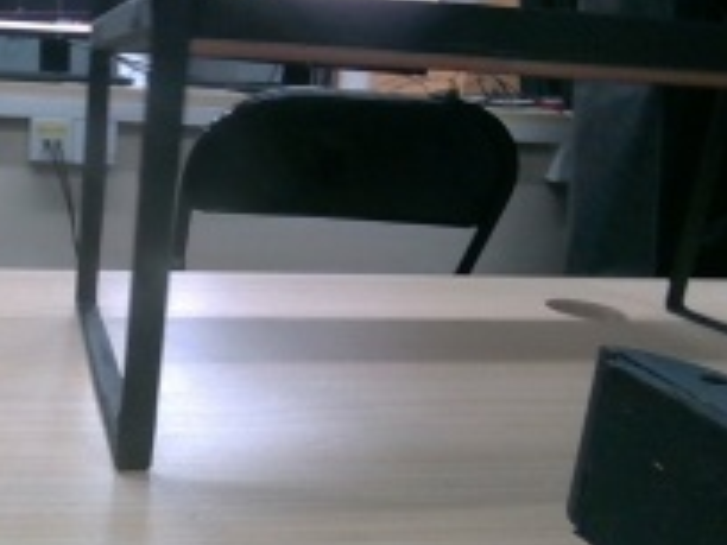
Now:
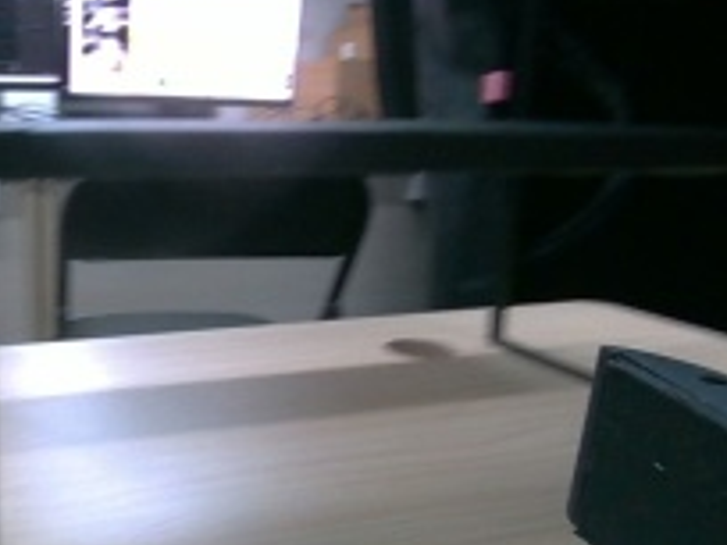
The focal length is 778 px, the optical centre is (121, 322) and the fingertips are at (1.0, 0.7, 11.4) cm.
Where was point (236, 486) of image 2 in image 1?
[398, 415]
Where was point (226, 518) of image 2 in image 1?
[393, 443]
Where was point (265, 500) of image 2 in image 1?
[434, 431]
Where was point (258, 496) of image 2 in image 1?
[427, 427]
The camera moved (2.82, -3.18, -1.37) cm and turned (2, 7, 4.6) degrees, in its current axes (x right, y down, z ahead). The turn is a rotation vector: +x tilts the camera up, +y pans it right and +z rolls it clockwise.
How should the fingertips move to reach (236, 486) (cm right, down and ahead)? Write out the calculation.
In image 1: (398, 415)
Lens distortion: small
Corrected for the turn = (398, 415) rotated by (-2, -7, -4.6) degrees = (303, 421)
Shift in x = 303 - 236 = 67 px
Pixels from centre = 303 - 121 = 182 px
Depth = (focal length * move right - pixels from centre * move ahead) / shift = (778 * 2.82 - 182 * (-1.37)) / 67 = (2193.96 - (-249.34)) / 67 = 2443.3 / 67 = 36.5 cm
Right of the camera = (x - centre x) * depth / focal length = (236 - 121) * 36.5 / 778 = 5.4 cm
Down from the camera = (y - centre y) * depth / focal length = (486 - 322) * 36.5 / 778 = 7.7 cm
From the fingertips = (right, down, depth) - fingertips = (5.4, 7.7, 36.5) - (1.0, 0.7, 11.4) = (4.4, 7.0, 25.1) cm
Between the fingers? no
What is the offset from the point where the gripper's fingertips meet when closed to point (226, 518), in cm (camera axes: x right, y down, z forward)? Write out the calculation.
In image 1: (393, 443)
Lens distortion: small
Corrected for the turn = (393, 443) rotated by (-2, -7, -4.6) degrees = (301, 448)
Shift in x = 301 - 226 = 75 px
Pixels from centre = 301 - 121 = 180 px
Depth = (focal length * move right - pixels from centre * move ahead) / shift = (778 * 2.82 - 180 * (-1.37)) / 75 = (2193.96 - (-246.6)) / 75 = 2440.56 / 75 = 32.5 cm
Right of the camera = (x - centre x) * depth / focal length = (226 - 121) * 32.5 / 778 = 4.4 cm
Down from the camera = (y - centre y) * depth / focal length = (518 - 322) * 32.5 / 778 = 8.2 cm
From the fingertips = (right, down, depth) - fingertips = (4.4, 8.2, 32.5) - (1.0, 0.7, 11.4) = (3.4, 7.5, 21.1) cm
Between the fingers? no
